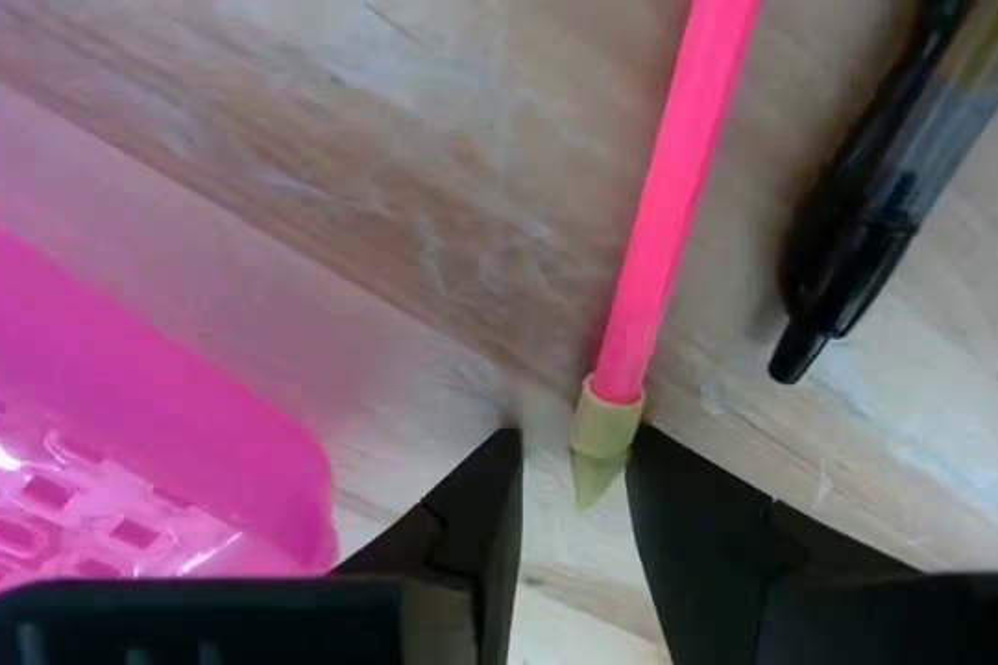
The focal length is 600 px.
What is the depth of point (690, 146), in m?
0.066
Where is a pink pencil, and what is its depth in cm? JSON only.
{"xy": [719, 28], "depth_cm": 6.2}
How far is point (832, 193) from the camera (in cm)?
7.0
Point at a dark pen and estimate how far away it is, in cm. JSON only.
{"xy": [871, 200], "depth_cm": 6.8}
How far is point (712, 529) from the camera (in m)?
0.069
